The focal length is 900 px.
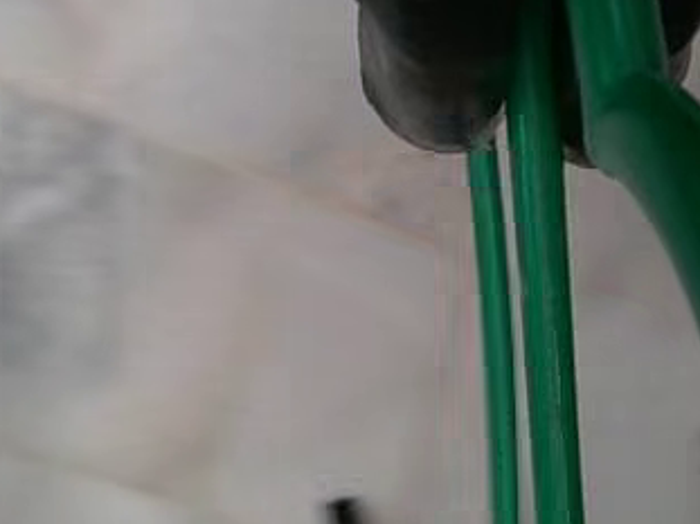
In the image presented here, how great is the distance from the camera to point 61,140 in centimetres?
62.4

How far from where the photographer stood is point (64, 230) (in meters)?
0.64

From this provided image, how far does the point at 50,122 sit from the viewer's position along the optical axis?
622 mm

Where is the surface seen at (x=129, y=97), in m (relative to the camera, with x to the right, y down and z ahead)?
(-0.149, -0.113, 0.616)

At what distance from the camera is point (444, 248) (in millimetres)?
626

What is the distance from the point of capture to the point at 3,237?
0.65 metres

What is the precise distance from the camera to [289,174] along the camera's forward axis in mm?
622

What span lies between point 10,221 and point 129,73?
13.5cm

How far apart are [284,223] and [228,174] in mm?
52

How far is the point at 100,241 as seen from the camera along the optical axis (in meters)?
0.64

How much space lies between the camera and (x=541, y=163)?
0.07m

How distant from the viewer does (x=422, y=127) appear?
0.268 feet

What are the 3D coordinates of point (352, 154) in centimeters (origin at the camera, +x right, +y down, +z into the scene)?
(0.2, -7.6, 61.8)

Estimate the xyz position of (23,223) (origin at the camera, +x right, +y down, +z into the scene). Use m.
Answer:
(-0.226, -0.028, 0.640)
